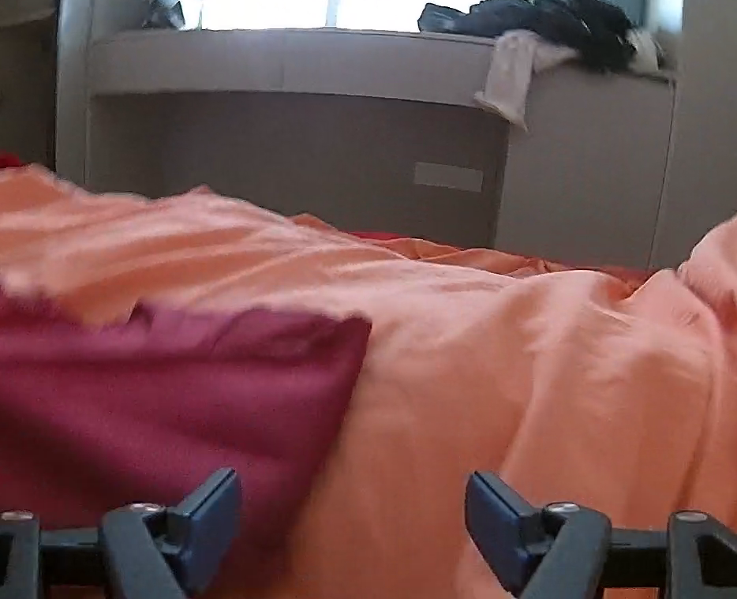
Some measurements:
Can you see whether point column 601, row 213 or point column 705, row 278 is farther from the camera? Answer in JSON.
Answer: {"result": "point column 601, row 213"}
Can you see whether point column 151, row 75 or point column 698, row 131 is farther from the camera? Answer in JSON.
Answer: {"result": "point column 151, row 75"}
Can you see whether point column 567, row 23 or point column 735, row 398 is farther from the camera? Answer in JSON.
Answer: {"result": "point column 567, row 23"}
